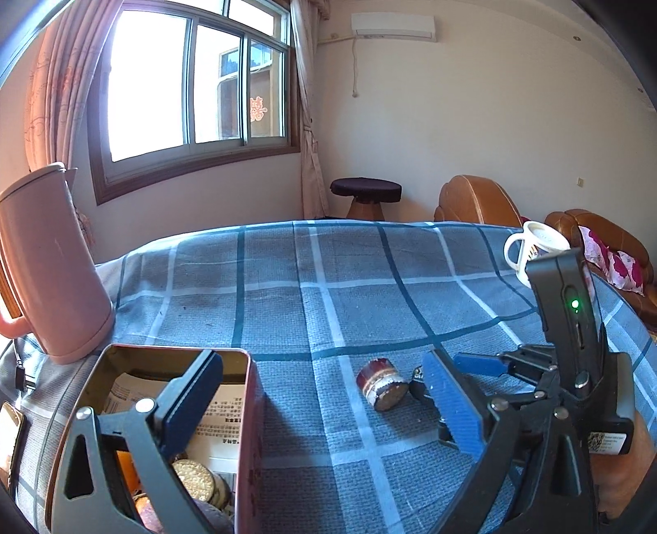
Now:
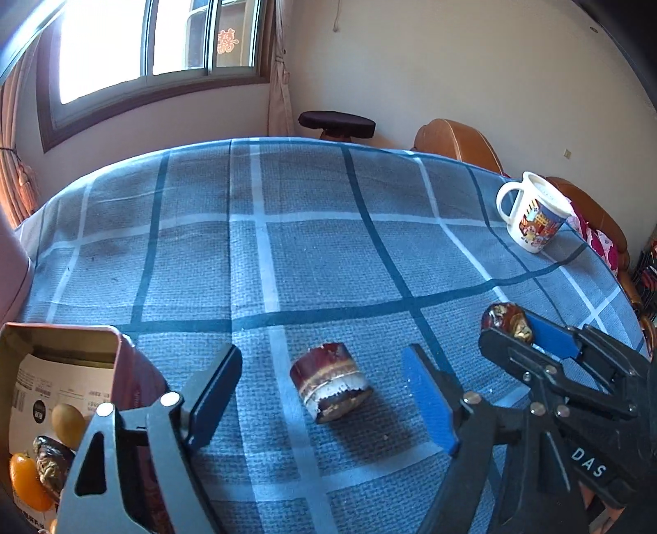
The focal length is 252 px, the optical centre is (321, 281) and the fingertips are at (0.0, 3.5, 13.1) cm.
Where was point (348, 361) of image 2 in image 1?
[392, 368]
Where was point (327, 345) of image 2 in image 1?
[380, 359]
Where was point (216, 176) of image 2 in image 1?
[285, 252]
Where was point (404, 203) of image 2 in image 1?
[428, 267]
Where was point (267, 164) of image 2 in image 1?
[324, 244]
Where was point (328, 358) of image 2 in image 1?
[381, 365]
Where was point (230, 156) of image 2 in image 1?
[295, 236]
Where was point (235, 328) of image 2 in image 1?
[314, 358]
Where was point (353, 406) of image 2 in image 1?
[397, 398]
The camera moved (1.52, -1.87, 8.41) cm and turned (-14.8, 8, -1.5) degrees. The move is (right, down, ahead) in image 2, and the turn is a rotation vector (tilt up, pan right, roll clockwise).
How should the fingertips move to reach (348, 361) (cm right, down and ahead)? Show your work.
Match in image 1: (392, 368)
Lens distortion: too large to triangulate
Estimated depth ~ 11.7 cm
Right of the camera ~ 1.3 cm
Down from the camera ~ 3.9 cm
From the fingertips = (right, down, depth) - fingertips = (1.3, 3.9, 11.7) - (0.0, 3.5, 13.1) = (1.3, 0.4, -1.4) cm
Between the fingers? yes
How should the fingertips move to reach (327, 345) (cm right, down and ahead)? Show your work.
Match in image 1: (380, 359)
Lens distortion: too large to triangulate
Estimated depth ~ 12.0 cm
Right of the camera ~ 0.3 cm
Down from the camera ~ 3.2 cm
From the fingertips = (right, down, depth) - fingertips = (0.3, 3.2, 12.0) - (0.0, 3.5, 13.1) = (0.3, -0.3, -1.1) cm
Between the fingers? yes
